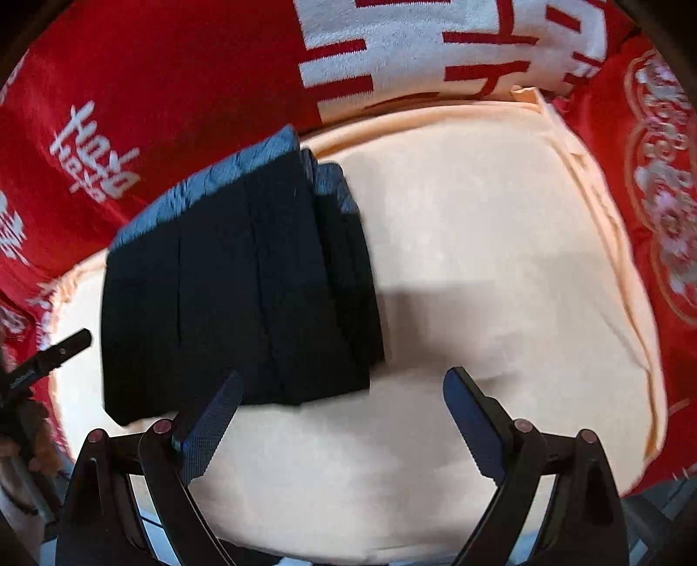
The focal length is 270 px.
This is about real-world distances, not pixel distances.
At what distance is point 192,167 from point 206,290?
17.0 cm

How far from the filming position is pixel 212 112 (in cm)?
18.0

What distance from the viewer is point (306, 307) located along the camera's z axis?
6.17 inches

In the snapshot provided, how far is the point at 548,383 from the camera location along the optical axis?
16.2cm

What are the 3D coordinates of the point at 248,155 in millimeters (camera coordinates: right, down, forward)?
(-69, -106, 173)

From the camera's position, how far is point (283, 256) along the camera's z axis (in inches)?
6.43

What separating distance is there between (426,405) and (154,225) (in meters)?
0.28

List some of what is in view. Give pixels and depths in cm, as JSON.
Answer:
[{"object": "peach cloth", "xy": [501, 283], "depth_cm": 18.4}, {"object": "pants", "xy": [235, 301], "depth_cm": 17.1}]

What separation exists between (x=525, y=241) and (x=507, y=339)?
8.5 cm

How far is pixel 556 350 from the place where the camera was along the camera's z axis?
0.539ft

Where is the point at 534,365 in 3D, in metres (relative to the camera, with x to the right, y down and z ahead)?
(0.157, 0.056, 0.168)

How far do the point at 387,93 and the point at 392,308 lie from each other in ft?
0.64

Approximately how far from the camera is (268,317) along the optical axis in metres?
0.16

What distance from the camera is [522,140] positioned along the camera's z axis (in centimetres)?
18.8

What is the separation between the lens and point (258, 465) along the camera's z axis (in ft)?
0.70
